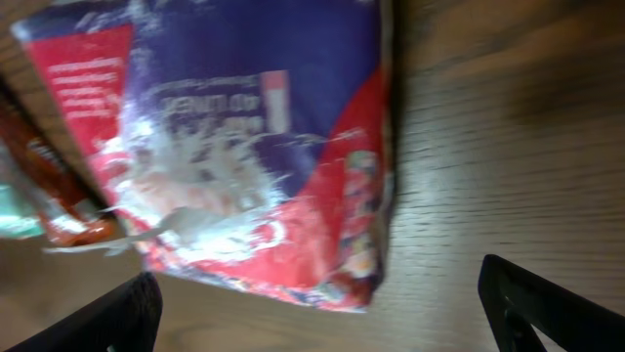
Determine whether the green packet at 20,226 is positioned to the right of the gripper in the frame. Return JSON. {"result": false}
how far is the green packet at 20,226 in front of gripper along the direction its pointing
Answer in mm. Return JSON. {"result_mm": 140}
